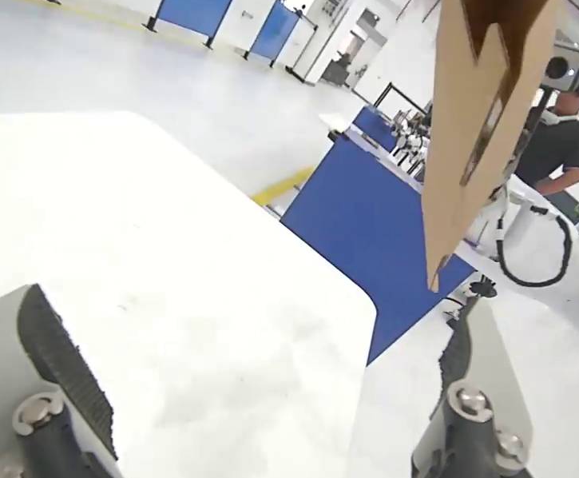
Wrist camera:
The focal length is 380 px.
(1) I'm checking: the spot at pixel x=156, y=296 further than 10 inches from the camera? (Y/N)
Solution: Y
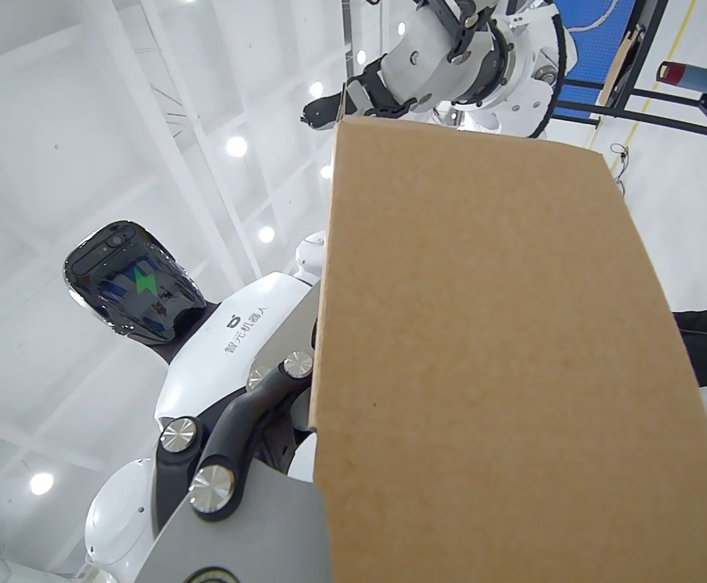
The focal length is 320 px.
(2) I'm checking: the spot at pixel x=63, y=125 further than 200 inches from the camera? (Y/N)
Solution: N
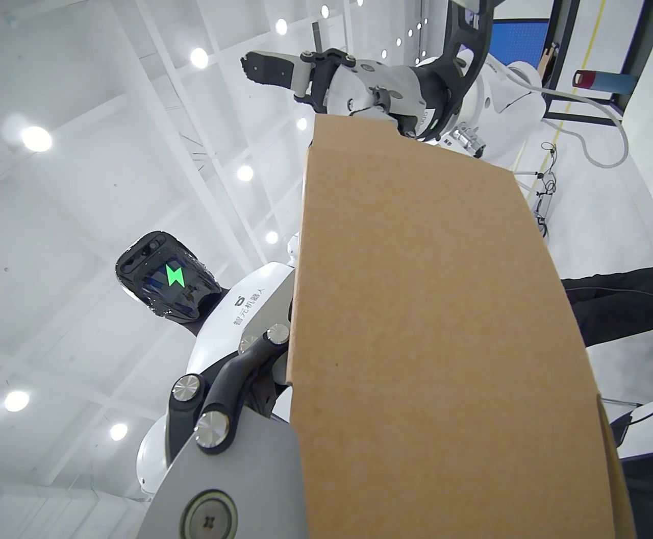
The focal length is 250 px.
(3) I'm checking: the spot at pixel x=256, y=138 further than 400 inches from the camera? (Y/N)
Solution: N
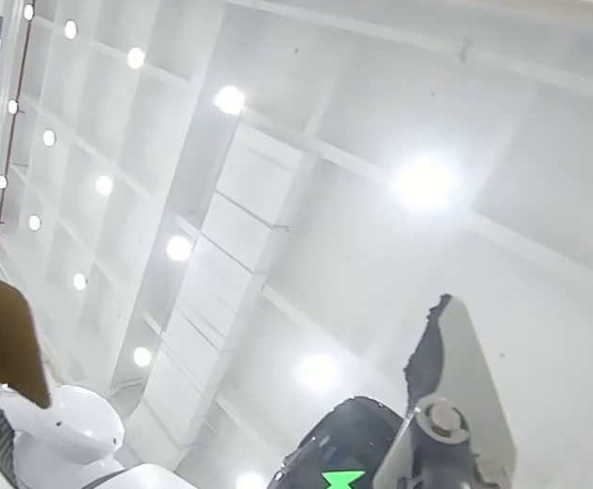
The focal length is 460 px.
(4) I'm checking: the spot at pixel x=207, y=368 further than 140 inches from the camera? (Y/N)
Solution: Y
